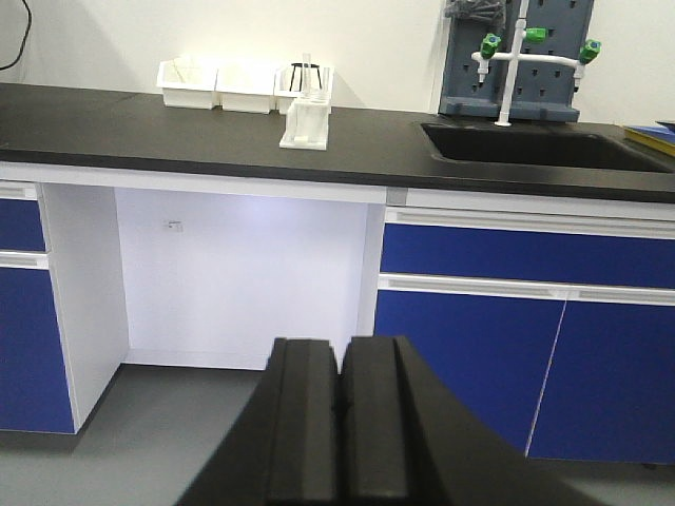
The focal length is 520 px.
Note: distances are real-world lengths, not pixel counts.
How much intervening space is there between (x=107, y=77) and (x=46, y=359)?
906 millimetres

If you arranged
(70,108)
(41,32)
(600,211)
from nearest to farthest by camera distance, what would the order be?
1. (600,211)
2. (70,108)
3. (41,32)

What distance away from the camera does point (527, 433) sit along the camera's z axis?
120.0cm

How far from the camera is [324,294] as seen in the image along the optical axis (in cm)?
145.9

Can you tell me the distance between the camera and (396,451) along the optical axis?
8.0 centimetres

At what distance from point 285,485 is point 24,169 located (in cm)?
107.1

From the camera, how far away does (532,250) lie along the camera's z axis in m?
1.039

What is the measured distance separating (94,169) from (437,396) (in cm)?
102.0

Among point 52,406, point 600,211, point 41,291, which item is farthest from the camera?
point 52,406

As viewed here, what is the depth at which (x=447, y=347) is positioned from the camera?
1.115 metres

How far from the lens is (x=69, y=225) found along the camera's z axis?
1.122 m

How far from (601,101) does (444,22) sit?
0.564m

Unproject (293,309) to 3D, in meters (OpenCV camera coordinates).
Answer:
(-0.123, 0.205, 1.478)

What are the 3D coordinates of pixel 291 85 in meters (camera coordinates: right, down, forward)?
(-0.135, -0.448, 1.548)

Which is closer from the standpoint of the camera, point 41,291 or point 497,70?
point 41,291

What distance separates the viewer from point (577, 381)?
45.25 inches

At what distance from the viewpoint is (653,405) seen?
3.857ft

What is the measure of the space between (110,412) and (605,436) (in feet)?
3.999

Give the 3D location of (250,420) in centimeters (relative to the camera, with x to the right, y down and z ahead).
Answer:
(-1.4, 2.9, 8.4)

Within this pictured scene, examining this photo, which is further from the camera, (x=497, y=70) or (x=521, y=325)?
(x=497, y=70)

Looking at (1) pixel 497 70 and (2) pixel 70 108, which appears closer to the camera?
(2) pixel 70 108

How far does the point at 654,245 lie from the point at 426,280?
0.449 metres

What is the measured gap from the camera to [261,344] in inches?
59.98
